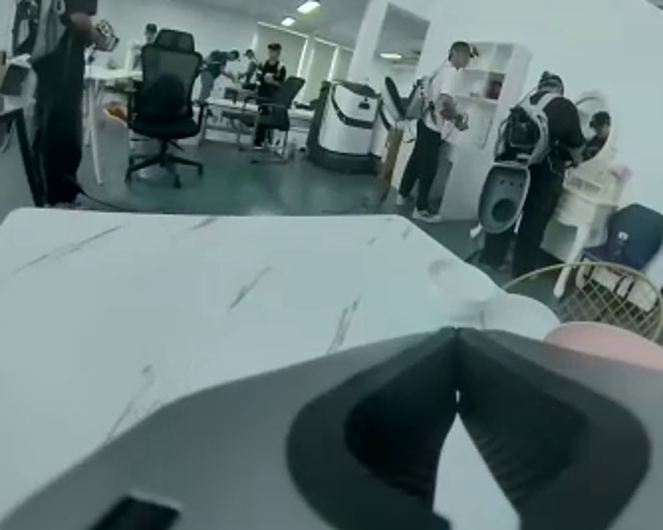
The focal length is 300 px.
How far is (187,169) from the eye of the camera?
2.608m

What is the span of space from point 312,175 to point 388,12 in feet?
9.128

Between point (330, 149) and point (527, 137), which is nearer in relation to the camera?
point (527, 137)

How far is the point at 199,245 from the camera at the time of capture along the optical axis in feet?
1.436

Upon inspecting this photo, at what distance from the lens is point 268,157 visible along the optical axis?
11.064 feet

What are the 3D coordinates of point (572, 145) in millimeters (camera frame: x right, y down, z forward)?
(1396, -662, 1274)

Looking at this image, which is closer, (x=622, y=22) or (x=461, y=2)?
(x=622, y=22)

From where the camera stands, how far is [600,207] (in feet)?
4.543

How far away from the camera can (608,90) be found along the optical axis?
1.292 metres

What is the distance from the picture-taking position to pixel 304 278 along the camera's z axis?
0.420 metres

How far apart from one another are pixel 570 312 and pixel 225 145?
3725mm

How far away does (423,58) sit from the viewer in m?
3.256

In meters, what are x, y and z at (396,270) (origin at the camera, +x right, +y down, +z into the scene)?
(0.098, 0.011, 0.470)

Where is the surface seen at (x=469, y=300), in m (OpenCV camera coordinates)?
(0.164, 0.051, 0.349)

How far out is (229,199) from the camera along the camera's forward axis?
2.306 meters

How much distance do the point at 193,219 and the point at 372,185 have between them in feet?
9.399

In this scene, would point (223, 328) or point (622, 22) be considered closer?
point (223, 328)

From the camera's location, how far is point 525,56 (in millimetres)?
1863

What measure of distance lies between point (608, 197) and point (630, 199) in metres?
0.176

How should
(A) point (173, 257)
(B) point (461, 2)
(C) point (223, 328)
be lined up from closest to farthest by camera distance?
(C) point (223, 328) < (A) point (173, 257) < (B) point (461, 2)

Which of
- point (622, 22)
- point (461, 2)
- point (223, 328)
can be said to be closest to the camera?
point (223, 328)

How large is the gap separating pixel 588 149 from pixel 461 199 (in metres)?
1.240

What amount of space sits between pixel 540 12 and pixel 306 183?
283.9cm
